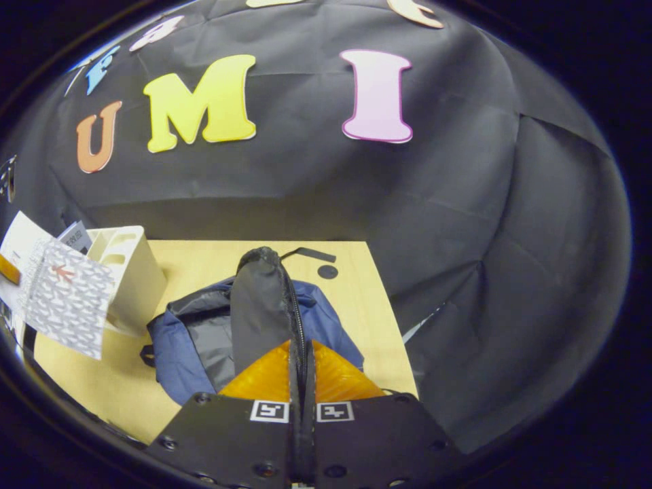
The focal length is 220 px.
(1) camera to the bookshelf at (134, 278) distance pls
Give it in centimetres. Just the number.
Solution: 36.2
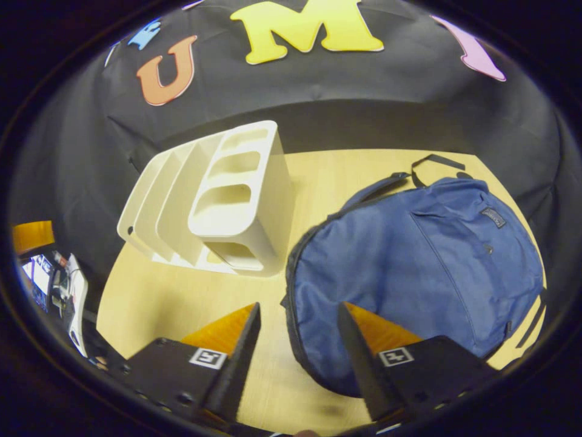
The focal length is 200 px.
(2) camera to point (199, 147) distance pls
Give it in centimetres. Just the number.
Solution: 41.0
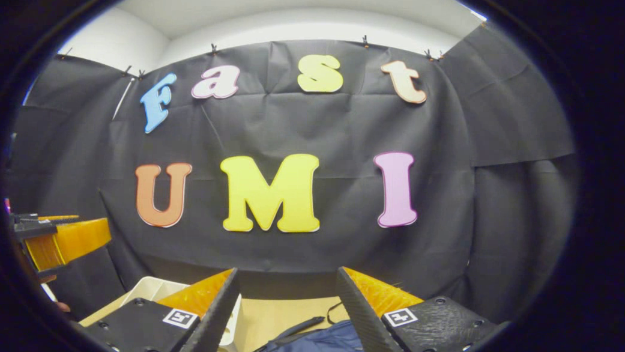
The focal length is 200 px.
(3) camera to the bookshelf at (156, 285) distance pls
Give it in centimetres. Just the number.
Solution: 39.6
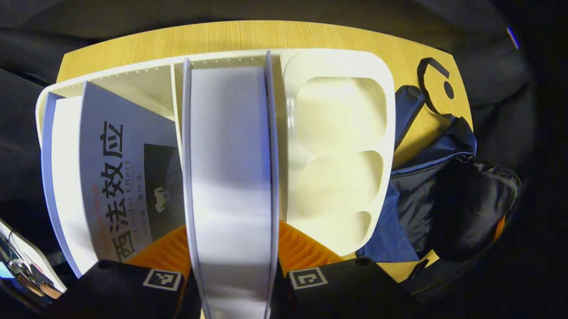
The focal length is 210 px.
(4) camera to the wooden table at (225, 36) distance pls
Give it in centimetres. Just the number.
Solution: 26.4
